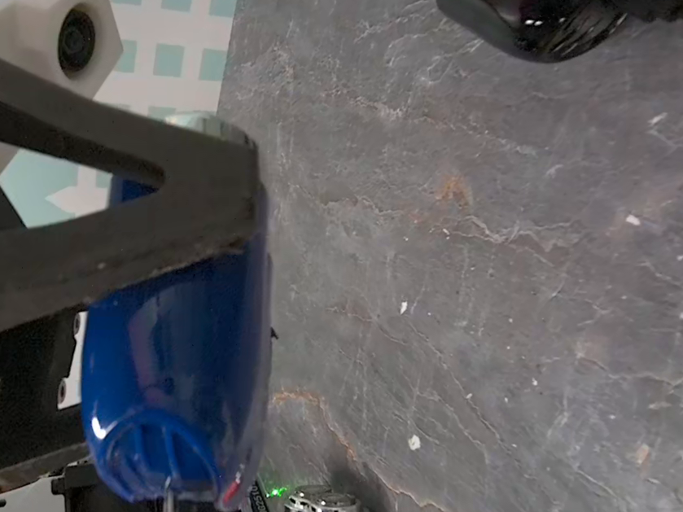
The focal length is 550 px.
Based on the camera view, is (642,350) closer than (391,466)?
Yes

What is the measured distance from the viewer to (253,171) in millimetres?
91

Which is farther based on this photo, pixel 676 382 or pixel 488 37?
pixel 488 37

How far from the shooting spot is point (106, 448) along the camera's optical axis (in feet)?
0.263

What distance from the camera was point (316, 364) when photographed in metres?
0.361

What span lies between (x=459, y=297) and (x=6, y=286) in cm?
21.6

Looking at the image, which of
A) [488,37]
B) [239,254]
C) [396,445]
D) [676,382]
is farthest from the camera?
[396,445]

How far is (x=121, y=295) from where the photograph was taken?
0.281 feet

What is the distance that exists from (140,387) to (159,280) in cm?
1.7

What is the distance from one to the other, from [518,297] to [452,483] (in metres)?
0.084

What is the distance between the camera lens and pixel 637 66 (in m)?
0.207

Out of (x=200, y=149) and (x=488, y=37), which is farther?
(x=488, y=37)

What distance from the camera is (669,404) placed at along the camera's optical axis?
0.649 feet

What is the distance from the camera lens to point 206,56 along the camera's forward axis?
56.5cm

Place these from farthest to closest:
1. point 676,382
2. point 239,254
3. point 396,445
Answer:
point 396,445
point 676,382
point 239,254

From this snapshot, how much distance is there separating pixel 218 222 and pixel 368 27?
0.860ft

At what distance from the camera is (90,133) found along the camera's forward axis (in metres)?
0.088

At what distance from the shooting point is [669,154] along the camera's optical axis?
0.199 m

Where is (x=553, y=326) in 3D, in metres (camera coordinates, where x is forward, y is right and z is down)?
(0.228, 0.069, 0.023)

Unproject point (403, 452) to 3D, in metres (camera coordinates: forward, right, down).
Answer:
(0.292, 0.026, 0.091)

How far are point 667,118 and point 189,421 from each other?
0.571ft

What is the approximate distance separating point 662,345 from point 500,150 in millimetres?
86

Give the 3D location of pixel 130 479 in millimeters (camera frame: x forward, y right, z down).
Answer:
(82, -33, 34)
